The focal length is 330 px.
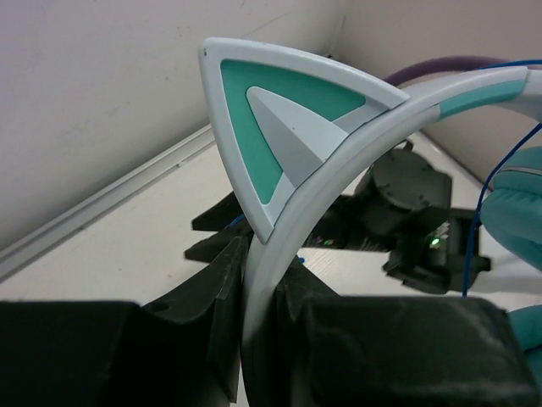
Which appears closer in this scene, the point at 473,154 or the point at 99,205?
the point at 99,205

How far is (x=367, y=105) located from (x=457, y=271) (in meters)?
0.258

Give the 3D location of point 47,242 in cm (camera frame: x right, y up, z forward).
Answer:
(-38.7, -5.8, 56.2)

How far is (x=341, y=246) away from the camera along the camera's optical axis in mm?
321

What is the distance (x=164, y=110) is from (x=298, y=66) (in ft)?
1.897

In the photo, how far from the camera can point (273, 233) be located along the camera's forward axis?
0.096m

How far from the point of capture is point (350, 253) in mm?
631

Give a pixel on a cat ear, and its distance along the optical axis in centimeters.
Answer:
(271,127), 9.6 centimeters

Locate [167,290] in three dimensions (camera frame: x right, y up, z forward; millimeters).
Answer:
(-177, -137, 549)

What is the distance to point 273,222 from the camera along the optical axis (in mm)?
97

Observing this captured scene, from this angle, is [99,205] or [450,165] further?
[450,165]

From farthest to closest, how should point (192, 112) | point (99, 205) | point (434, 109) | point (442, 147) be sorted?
point (442, 147)
point (192, 112)
point (99, 205)
point (434, 109)

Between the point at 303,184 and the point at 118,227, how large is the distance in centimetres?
56.1

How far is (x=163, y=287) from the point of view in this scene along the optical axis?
0.550 metres

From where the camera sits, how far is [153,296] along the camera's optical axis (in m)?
0.541

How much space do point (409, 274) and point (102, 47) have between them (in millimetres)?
470

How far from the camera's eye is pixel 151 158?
0.680 meters

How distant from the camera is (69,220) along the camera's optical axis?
58.4cm

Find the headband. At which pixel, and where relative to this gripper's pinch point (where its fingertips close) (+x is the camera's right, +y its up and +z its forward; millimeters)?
(279,220), offset (8, 13, -53)
